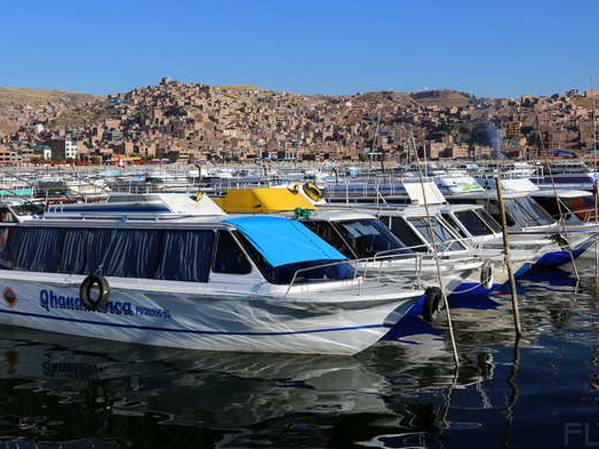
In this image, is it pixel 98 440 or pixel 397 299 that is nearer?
pixel 98 440

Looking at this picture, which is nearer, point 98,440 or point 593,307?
point 98,440

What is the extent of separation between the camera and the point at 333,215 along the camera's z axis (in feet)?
55.1

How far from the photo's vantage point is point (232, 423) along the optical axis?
991cm

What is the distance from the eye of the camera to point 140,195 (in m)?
16.2

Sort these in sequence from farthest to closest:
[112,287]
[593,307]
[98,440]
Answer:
[593,307]
[112,287]
[98,440]

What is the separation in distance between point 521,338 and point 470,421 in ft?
17.0

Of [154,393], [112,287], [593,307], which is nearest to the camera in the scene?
[154,393]

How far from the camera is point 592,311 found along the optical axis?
57.6 feet

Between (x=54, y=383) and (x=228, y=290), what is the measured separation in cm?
315

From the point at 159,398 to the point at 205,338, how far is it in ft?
6.60

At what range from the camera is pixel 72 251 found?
1455cm

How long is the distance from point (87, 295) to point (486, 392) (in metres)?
7.06

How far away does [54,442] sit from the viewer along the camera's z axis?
30.2 ft

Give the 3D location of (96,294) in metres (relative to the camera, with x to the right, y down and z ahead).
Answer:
(-3.71, 1.28, 13.29)

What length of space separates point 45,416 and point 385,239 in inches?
365

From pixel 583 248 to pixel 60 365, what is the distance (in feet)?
59.0

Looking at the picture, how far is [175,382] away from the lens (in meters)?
11.6

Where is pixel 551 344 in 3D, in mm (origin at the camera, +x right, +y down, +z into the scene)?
(4772, 2272, 14320)

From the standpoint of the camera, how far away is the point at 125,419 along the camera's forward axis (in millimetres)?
10023

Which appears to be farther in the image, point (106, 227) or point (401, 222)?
point (401, 222)

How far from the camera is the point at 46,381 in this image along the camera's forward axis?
11.8 m

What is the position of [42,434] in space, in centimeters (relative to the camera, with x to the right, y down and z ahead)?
(-335, 274, 950)
